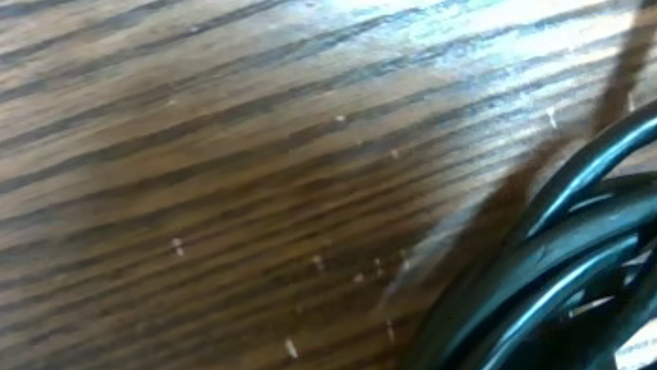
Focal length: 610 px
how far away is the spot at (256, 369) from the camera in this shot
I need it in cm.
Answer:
In this image, the depth of the spot at (256, 369) is roughly 9.6 centimetres.
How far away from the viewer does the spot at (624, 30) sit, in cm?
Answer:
The spot at (624, 30) sits 8.9 centimetres from the camera.
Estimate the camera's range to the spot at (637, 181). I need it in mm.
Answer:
From where the picture was taken, the spot at (637, 181) is about 83 millimetres away.
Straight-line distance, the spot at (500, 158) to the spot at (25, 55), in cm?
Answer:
Going straight from the spot at (500, 158) to the spot at (25, 55) covers 6.8 centimetres.
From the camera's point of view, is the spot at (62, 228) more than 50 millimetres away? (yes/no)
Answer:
yes
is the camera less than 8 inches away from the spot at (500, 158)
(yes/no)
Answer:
yes
